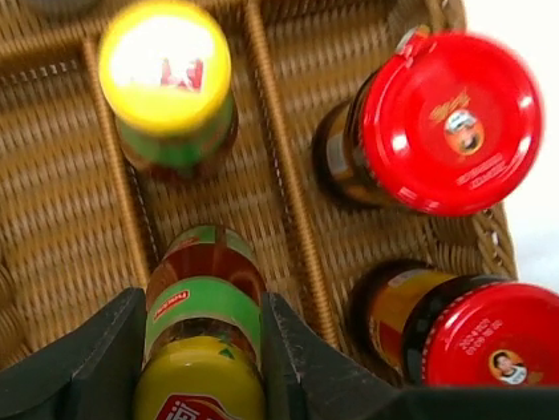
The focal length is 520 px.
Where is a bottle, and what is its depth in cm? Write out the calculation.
Position in the image: (165, 55)
Endpoints: (106, 96), (230, 81)
Size in the image = sqrt((230 - 106)**2 + (96 - 81)**2) = 125 px
Real size ~ 3.1 cm
Depth = focal length * real size / size in the image = 520 * 3.1 / 125 = 12.9 cm
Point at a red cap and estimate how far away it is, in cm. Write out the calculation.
Position in the image: (453, 117)
Endpoints: (423, 210), (481, 37)
Size in the image = sqrt((481 - 423)**2 + (210 - 37)**2) = 182 px
Real size ~ 6.4 cm
Depth = focal length * real size / size in the image = 520 * 6.4 / 182 = 18.3 cm
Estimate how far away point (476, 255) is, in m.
0.28
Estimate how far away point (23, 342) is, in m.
0.32
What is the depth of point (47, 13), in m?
0.29
